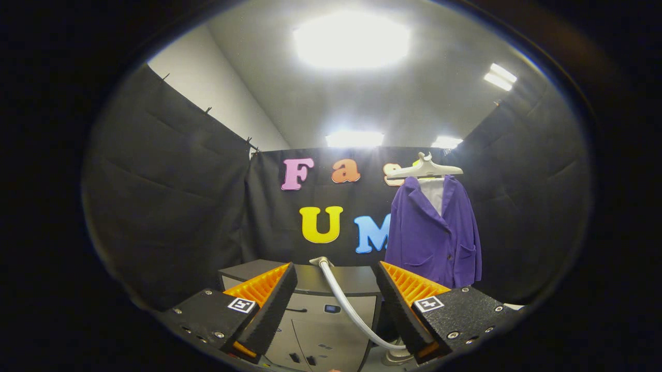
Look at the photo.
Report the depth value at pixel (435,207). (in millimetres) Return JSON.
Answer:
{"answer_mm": 588}
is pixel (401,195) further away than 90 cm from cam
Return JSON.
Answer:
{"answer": false}
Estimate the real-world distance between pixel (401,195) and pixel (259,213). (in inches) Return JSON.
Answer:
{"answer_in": 38.0}
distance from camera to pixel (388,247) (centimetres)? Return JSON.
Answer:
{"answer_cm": 59.3}
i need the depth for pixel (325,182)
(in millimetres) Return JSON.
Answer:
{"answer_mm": 1311}
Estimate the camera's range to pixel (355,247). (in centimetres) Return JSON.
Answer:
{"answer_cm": 107.5}
